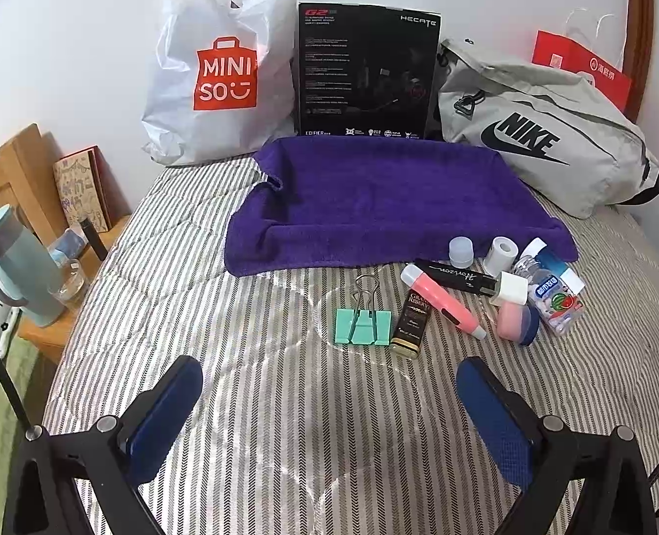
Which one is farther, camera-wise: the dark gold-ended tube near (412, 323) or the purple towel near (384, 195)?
purple towel
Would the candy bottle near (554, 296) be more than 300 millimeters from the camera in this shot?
No.
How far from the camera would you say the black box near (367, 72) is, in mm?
386
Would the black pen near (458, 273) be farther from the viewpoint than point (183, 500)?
Yes.
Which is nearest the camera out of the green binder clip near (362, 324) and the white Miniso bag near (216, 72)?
green binder clip
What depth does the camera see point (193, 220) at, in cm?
33.3
